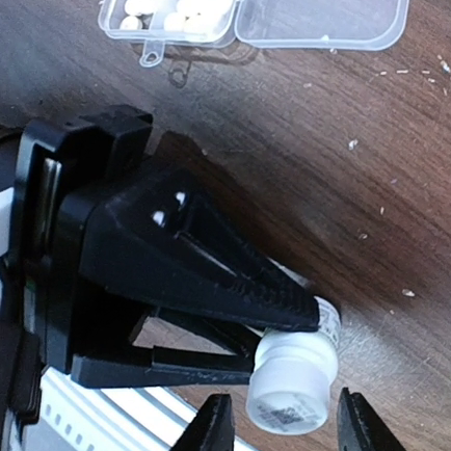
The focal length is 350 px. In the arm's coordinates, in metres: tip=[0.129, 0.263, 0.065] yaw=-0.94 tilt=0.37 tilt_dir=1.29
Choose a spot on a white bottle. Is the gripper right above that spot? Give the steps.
White bottle: at (293, 376)
Spot straight below the gripper: (286, 405)
Error right in the picture ≈ 0.002 m
Error up in the picture ≈ 0.007 m
Picture right, in the arm's axes = (cos(yaw), sin(yaw)) = (cos(-0.94), sin(-0.94)) = (0.590, -0.808)
Picture up, in the arm's axes = (-sin(yaw), cos(yaw)) = (0.808, 0.590)
Move = error right × picture right + error up × picture up = 0.002 × (0.590, -0.808) + 0.007 × (0.808, 0.590) = (0.007, 0.003) m
Target = tip + move = (0.129, 0.263) + (0.007, 0.003) = (0.136, 0.266) m
Distance to move = √(0.007² + 0.003²) = 0.008 m
Lined up (within 0.02 m)? 0.008 < 0.02, so yes
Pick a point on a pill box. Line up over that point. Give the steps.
Pill box: at (280, 10)
Spot straight below the gripper: (286, 405)
Error right in the picture ≈ -0.011 m
Error up in the picture ≈ 0.136 m
Picture right, in the arm's axes = (cos(yaw), sin(yaw)) = (cos(-0.94), sin(-0.94)) = (0.590, -0.808)
Picture up, in the arm's axes = (-sin(yaw), cos(yaw)) = (0.808, 0.590)
Move = error right × picture right + error up × picture up = -0.011 × (0.590, -0.808) + 0.136 × (0.808, 0.590) = (0.103, 0.089) m
Target = tip + move = (0.129, 0.263) + (0.103, 0.089) = (0.232, 0.352) m
Distance to move = √(0.103² + 0.089²) = 0.136 m
Already lined up (within 0.02 m)? 0.136 ≥ 0.02, so no
